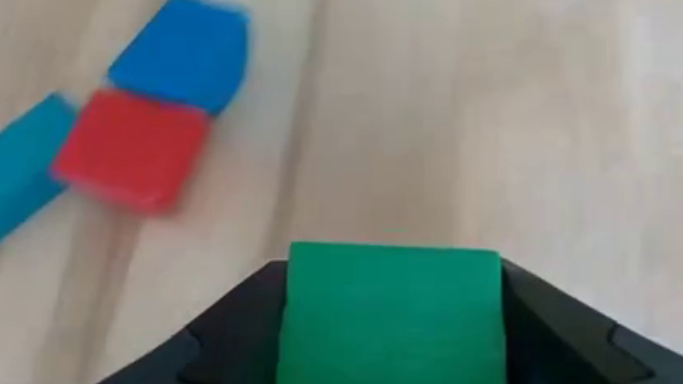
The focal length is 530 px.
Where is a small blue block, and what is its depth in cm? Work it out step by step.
Pixel: (178, 66)
Edge pixels: (138, 37), (244, 67)
Span in pixels = sqrt((244 - 138)^2 + (67 - 37)^2) = 110 px
True span ≈ 3.3 cm
Depth = focal length * true span / span in pixels = 530 * 3.3 / 110 = 15.9 cm
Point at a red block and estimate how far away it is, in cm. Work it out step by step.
Pixel: (136, 139)
Edge pixels: (107, 199), (152, 101)
Span in pixels = sqrt((152 - 107)^2 + (199 - 101)^2) = 108 px
True span ≈ 3.1 cm
Depth = focal length * true span / span in pixels = 530 * 3.1 / 108 = 15.2 cm
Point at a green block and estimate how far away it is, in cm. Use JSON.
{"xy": [392, 324], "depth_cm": 9.1}
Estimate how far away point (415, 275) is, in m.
0.10
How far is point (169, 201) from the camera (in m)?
0.15
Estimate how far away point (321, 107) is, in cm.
16.7
